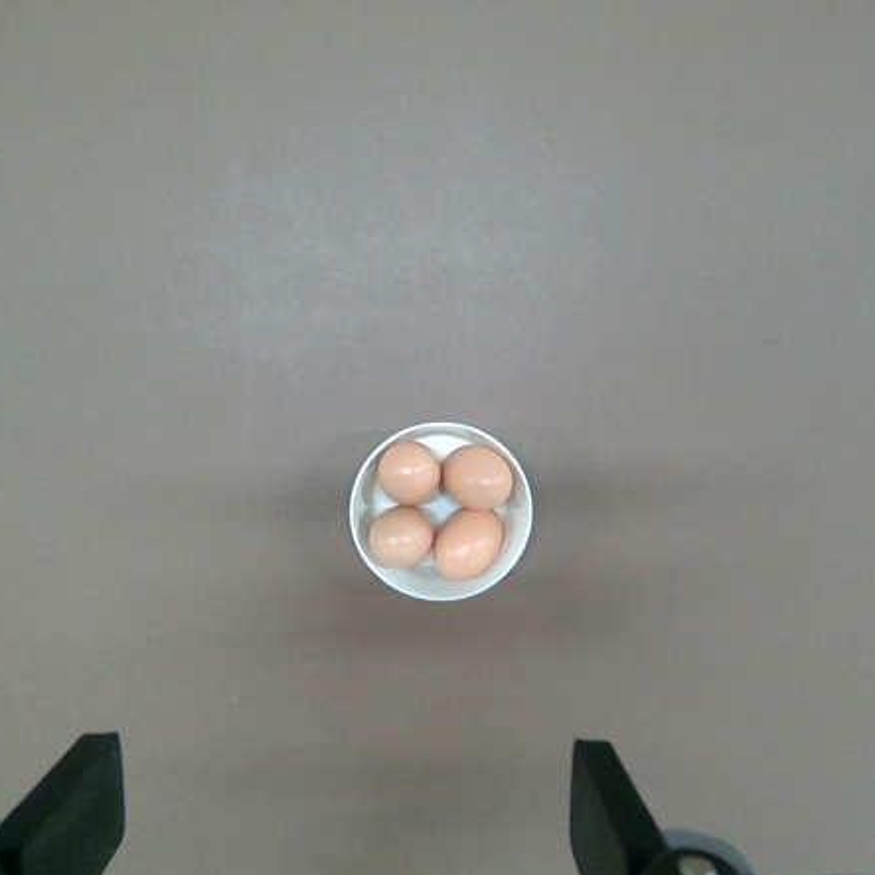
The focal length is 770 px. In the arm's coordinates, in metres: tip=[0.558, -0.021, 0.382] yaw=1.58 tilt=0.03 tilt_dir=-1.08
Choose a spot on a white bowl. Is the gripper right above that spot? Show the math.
White bowl: at (419, 581)
Going straight down, the gripper lands at: (395, 501)
Error right in the image ≈ 0.015 m
Error up in the image ≈ -0.056 m
Image right, in the arm's axes = (cos(yaw), sin(yaw)) = (cos(1.58), sin(1.58)) = (-0.009, 1.000)
Image up, in the arm's axes = (-sin(yaw), cos(yaw)) = (-1.000, -0.009)
Move = error right × image right + error up × image up = 0.015 × (-0.009, 1.000) + (-0.056) × (-1.000, -0.009) = (0.056, 0.016) m
Goal = tip + move = (0.558, -0.021) + (0.056, 0.016) = (0.614, -0.005) m
Length of the move = √(0.056² + 0.016²) = 0.058 m
Lined up (within 0.02 m)? 0.058 ≥ 0.02, so no
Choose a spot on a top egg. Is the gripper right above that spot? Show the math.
Top egg: at (409, 465)
Going straight down, the gripper lands at: (395, 501)
Error right in the image ≈ 0.009 m
Error up in the image ≈ 0.025 m
Image right, in the arm's axes = (cos(yaw), sin(yaw)) = (cos(1.58), sin(1.58)) = (-0.009, 1.000)
Image up, in the arm's axes = (-sin(yaw), cos(yaw)) = (-1.000, -0.009)
Move = error right × image right + error up × image up = 0.009 × (-0.009, 1.000) + 0.025 × (-1.000, -0.009) = (-0.025, 0.009) m
Goal = tip + move = (0.558, -0.021) + (-0.025, 0.009) = (0.533, -0.012) m
Length of the move = √((-0.025)² + 0.009²) = 0.027 m
Lined up (within 0.02 m)? 0.027 ≥ 0.02, so no
